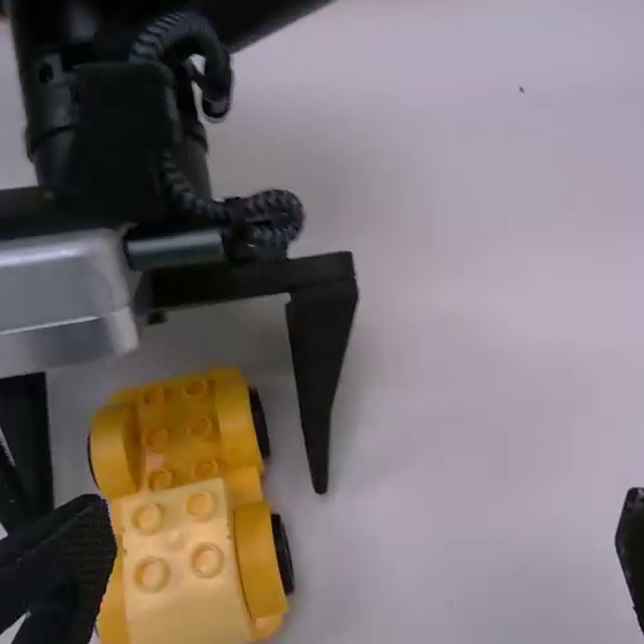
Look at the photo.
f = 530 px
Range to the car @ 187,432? 19.0 centimetres.
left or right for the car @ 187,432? Left.
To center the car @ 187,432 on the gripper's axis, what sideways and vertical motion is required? 6.4 centimetres to the left, 4.4 centimetres down.
